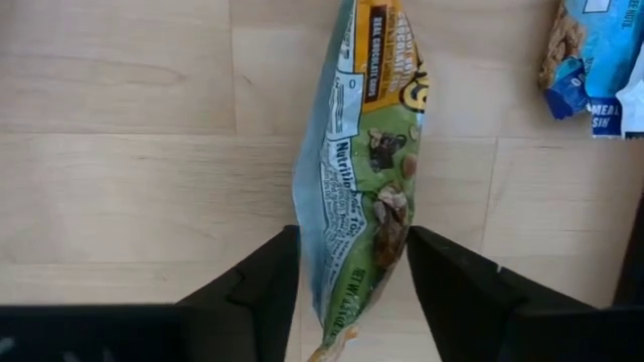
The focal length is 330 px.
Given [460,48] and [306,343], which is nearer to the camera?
[460,48]

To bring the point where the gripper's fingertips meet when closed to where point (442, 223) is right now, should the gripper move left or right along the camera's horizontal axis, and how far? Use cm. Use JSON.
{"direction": "right", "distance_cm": 3.2}

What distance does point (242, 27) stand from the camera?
0.316 ft

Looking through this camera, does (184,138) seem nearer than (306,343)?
Yes

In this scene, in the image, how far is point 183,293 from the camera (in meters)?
0.12

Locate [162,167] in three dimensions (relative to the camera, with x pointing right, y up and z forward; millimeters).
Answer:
(-52, 5, 105)

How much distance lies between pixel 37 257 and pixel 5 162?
3.3 centimetres

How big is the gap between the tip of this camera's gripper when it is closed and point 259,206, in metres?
0.03

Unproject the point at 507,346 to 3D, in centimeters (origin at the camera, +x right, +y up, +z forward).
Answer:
(3.3, -3.0, 5.9)

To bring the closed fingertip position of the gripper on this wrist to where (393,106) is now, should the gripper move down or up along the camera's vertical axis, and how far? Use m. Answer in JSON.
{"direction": "up", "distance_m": 0.038}

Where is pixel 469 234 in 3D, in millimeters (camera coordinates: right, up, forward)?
(53, -19, 118)

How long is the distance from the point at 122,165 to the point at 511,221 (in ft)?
0.45

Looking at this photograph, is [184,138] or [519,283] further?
[184,138]

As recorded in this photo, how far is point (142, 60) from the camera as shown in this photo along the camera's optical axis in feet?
0.32

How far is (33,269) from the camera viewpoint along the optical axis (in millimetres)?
111

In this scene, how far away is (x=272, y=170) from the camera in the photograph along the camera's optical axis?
0.353ft

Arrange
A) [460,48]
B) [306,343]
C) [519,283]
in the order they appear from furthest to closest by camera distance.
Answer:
1. [306,343]
2. [460,48]
3. [519,283]

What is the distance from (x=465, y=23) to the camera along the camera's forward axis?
99 millimetres

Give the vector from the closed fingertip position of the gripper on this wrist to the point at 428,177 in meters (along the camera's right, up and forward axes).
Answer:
(0.025, 0.020, 0.002)

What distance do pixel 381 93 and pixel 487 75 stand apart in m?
0.04

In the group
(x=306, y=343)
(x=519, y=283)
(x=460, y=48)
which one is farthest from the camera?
(x=306, y=343)

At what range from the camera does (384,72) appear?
0.268 ft

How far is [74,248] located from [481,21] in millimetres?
152

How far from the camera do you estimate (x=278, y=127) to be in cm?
10.4

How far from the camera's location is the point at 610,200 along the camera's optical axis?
11.8 cm

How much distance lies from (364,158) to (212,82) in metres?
0.05
